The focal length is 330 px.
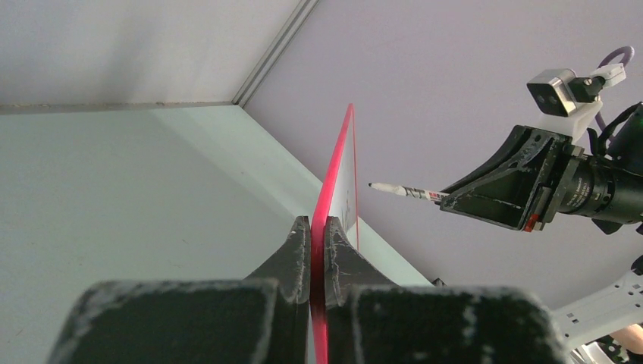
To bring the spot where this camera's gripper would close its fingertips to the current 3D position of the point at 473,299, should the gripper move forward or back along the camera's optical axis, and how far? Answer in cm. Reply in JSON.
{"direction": "back", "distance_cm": 11.5}

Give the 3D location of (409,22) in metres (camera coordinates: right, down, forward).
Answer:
(0.197, -0.369, 0.749)

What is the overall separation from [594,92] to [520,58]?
1.608 ft

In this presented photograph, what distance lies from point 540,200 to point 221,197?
42.8 centimetres

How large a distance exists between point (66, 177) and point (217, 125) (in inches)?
14.51

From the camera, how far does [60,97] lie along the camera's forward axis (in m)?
0.448

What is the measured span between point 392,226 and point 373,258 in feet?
0.537

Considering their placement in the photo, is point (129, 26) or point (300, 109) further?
point (300, 109)

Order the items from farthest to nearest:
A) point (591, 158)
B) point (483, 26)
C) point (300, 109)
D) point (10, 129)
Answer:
1. point (300, 109)
2. point (483, 26)
3. point (10, 129)
4. point (591, 158)

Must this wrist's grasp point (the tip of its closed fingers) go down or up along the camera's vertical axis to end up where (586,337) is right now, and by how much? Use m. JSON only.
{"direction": "down", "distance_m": 0.219}

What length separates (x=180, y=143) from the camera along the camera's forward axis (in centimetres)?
56.0

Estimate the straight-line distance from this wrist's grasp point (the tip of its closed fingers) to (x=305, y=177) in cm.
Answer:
66.8

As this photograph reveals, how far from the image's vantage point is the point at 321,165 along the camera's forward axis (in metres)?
0.878

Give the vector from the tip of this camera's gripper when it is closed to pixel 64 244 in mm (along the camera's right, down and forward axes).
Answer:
(-244, 40, 156)

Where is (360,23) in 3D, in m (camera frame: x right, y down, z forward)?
(0.088, -0.380, 0.776)

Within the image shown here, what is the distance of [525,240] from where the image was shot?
2.608 ft

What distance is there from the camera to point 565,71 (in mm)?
303

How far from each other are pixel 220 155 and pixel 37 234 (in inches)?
13.61

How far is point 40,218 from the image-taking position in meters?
0.310

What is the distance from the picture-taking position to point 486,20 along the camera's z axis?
2.327 feet

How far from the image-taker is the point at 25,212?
1.000 feet

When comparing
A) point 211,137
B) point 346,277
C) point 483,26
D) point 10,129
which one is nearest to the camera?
point 346,277

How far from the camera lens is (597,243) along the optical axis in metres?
0.756

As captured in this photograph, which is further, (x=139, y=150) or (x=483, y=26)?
(x=483, y=26)

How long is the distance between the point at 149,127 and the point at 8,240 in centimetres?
29.3

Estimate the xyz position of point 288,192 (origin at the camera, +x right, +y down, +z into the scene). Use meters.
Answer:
(-0.075, 0.021, 0.690)

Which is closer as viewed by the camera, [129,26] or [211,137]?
[129,26]
